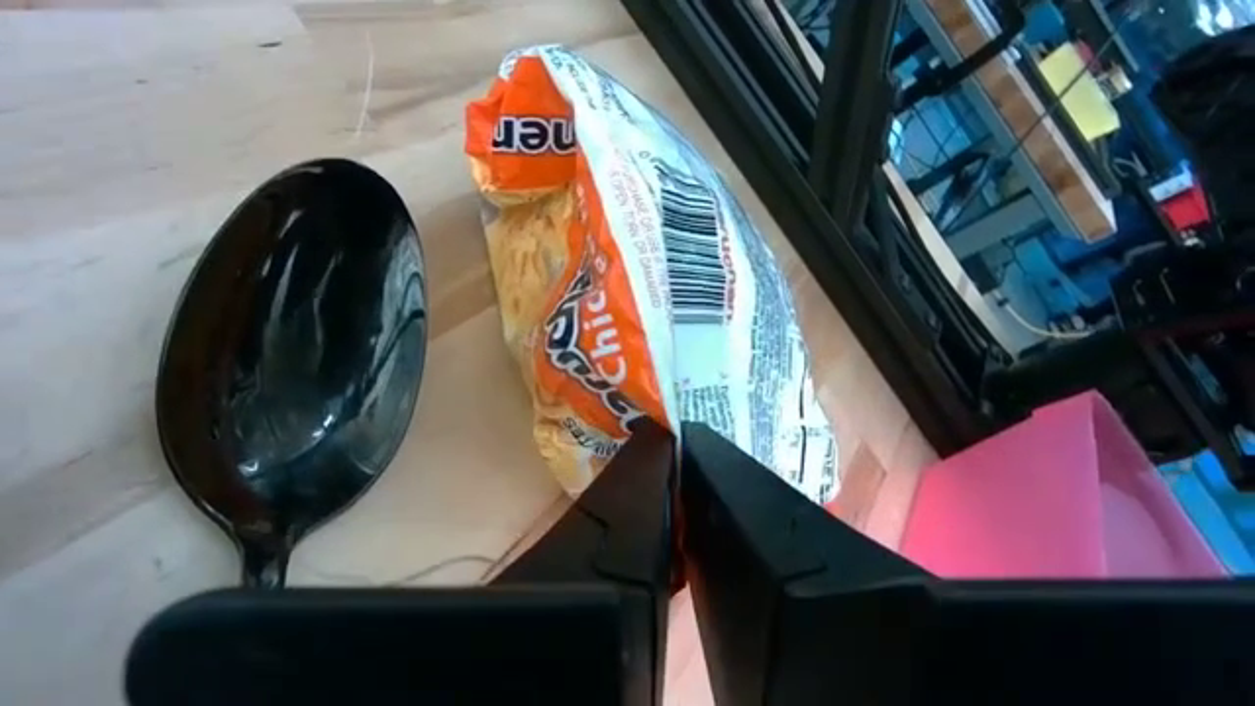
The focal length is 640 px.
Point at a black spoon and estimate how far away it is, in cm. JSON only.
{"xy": [295, 373], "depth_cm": 9.8}
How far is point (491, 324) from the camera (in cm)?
15.4
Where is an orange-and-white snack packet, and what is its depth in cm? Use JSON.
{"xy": [628, 295], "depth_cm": 10.8}
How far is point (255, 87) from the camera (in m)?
0.14
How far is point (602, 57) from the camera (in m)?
0.24
